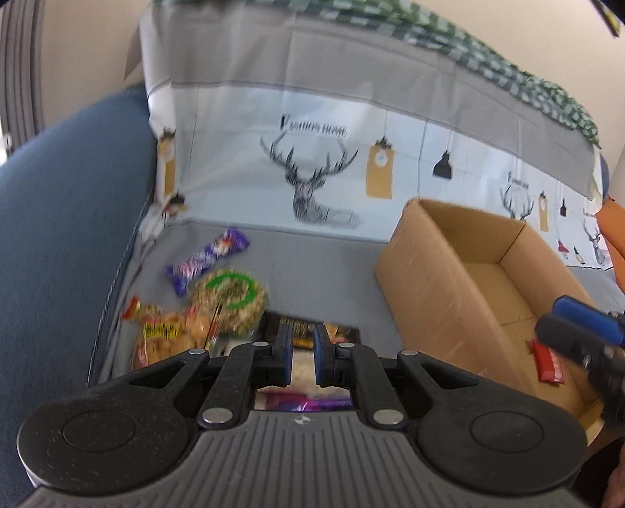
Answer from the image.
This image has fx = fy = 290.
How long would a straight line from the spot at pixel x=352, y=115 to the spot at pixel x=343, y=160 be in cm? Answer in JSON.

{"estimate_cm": 9.4}

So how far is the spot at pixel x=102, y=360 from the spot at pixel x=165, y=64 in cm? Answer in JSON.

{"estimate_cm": 44.3}

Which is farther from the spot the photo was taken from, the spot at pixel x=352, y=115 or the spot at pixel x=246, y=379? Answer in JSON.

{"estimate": "spot at pixel x=352, y=115"}

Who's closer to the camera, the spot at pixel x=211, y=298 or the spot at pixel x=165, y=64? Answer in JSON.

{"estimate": "spot at pixel x=211, y=298"}

